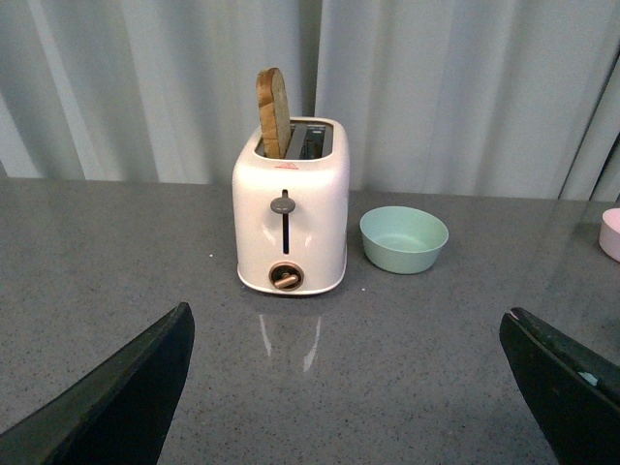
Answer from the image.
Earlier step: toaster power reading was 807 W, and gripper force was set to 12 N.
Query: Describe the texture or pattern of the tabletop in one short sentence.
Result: The dark grey surface is covered in fine speckles.
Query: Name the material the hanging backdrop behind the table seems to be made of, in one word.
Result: Fabric
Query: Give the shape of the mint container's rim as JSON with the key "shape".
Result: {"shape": "round"}
Query: Does the camera see the mint bowl at [404, 240] from a shorter distance than the toaster at [291, 218]?
Result: no
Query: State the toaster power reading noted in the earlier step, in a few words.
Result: It was 807 W
